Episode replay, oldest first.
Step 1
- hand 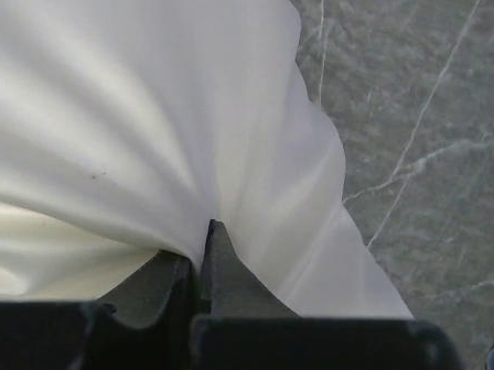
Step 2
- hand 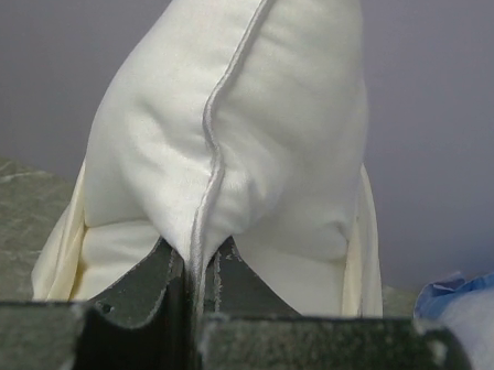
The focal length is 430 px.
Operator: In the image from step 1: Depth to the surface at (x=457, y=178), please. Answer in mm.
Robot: 553 mm
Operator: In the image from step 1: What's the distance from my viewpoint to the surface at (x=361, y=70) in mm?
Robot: 504 mm
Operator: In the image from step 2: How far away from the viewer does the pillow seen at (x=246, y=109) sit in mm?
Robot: 129 mm
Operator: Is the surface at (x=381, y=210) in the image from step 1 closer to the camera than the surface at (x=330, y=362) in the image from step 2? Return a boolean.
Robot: False
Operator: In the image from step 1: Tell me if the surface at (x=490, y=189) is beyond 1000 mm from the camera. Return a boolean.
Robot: False
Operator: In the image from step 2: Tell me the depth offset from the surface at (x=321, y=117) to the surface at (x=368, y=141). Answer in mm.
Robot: 474 mm
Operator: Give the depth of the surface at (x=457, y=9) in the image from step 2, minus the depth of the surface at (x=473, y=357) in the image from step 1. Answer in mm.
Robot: -80 mm
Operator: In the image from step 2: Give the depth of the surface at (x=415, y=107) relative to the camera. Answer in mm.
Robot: 571 mm
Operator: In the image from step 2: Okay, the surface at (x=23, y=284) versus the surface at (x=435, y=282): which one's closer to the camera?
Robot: The surface at (x=23, y=284)
